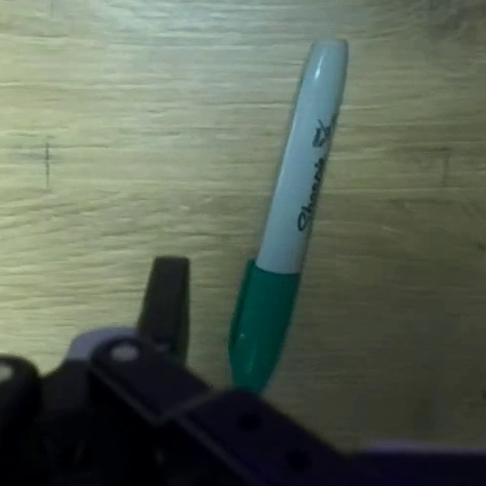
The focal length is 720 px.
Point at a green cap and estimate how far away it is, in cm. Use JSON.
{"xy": [267, 291], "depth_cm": 27.0}
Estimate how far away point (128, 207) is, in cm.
28.1
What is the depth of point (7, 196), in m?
0.281
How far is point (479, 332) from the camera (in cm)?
28.7
